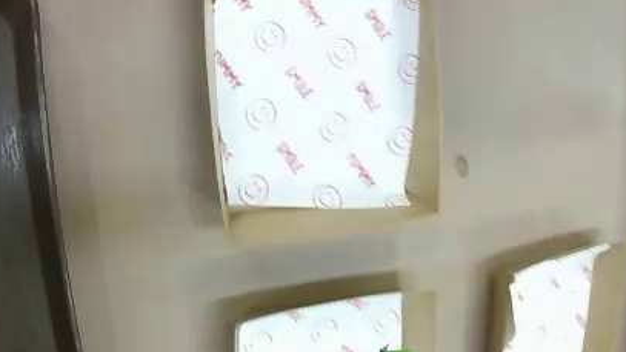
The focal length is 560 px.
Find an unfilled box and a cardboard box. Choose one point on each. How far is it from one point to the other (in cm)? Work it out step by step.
Unfilled box: pixel (342, 188), depth ~ 33.6 cm
Cardboard box: pixel (253, 226), depth ~ 32.4 cm
Offset across the image ~ 5.9 cm
Depth offset = 33.6 - 32.4 = 1.2 cm
Straight-line distance = sqrt(offset across the image**2 + depth offset**2) = sqrt(5.9**2 + 1.2**2) = 6.0 cm
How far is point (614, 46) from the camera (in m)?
0.37
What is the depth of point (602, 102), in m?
0.38
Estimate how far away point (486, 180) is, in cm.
36.3
